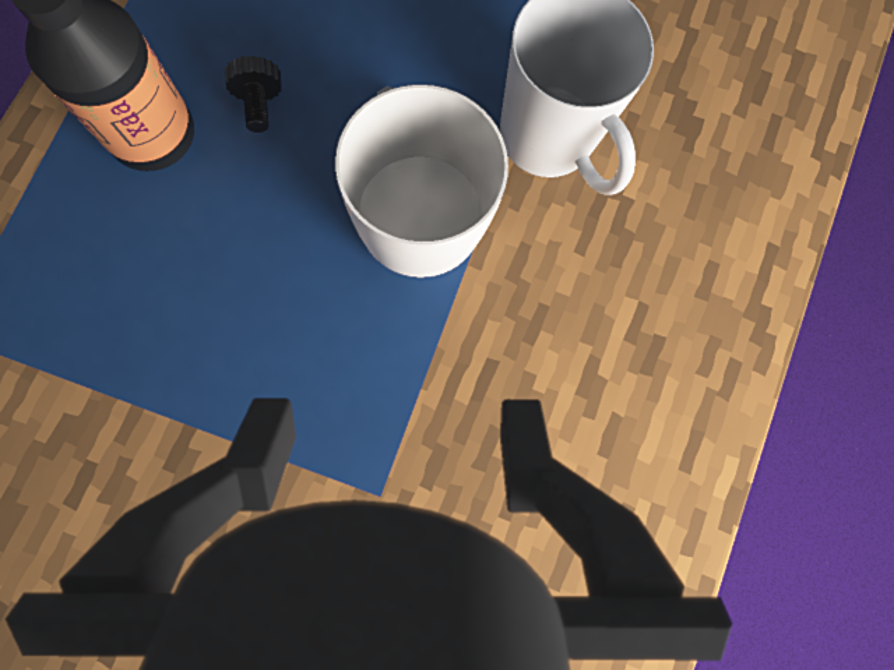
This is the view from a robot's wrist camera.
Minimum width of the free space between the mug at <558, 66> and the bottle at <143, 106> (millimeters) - 217mm
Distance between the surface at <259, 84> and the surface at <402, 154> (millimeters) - 111mm
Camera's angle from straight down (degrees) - 12°
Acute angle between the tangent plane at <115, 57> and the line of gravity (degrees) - 33°
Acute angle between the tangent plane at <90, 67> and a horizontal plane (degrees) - 57°
